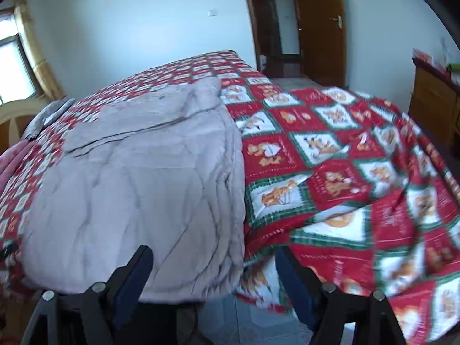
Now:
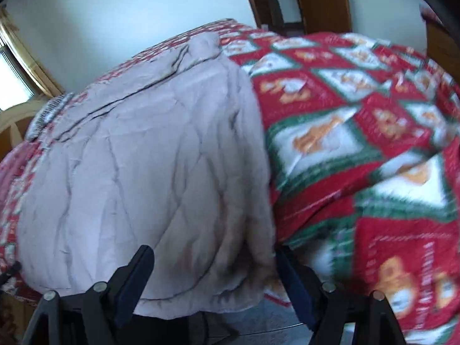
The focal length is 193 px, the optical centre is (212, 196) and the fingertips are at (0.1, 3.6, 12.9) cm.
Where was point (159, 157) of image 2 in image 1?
[172, 194]
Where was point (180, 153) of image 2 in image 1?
[188, 195]
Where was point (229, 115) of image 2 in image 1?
[224, 176]
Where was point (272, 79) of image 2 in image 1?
[257, 142]
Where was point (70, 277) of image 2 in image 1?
[85, 277]
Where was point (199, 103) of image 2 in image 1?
[203, 155]
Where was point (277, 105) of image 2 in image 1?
[257, 167]
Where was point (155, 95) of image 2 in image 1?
[166, 137]
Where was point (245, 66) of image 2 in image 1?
[239, 120]
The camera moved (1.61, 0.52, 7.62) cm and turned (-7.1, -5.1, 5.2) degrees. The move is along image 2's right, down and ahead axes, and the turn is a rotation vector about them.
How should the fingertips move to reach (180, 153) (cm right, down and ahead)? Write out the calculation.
In image 1: (188, 195)
Lens distortion: small
With the camera's turn undone = (188, 195) rotated by (7.1, 5.1, -5.2) degrees = (204, 172)
Disparity in x = 204 - 180 = 24 px
Pixels from centre = 204 - 212 = -8 px
Depth = (focal length * move right - pixels from centre * move ahead) / disparity = (193 * 1.61 - (-8) * 7.62) / 24 = (310.73 - (-60.96)) / 24 = 371.69 / 24 = 15.5 cm
Right of the camera = (x - centre x) * depth / focal length = (180 - 212) * 15.5 / 193 = -2.6 cm
Down from the camera = (y - centre y) * depth / focal length = (153 - 196) * 15.5 / 193 = -3.5 cm
Offset = (right, down, depth) - fingertips = (-2.6, -3.5, 15.5) - (0.1, 3.6, 12.9) = (-2.7, -7.1, 2.6) cm
Between the fingers? no
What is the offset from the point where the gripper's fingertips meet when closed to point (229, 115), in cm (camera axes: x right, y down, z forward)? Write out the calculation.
In image 1: (224, 176)
Lens distortion: too large to triangulate
Depth by eye ~ 14.7 cm
Right of the camera ~ 1.4 cm
Down from the camera ~ -6.6 cm
Offset = (right, down, depth) - fingertips = (1.4, -6.6, 14.7) - (0.1, 3.6, 12.9) = (1.3, -10.2, 1.8) cm
Between the fingers? no
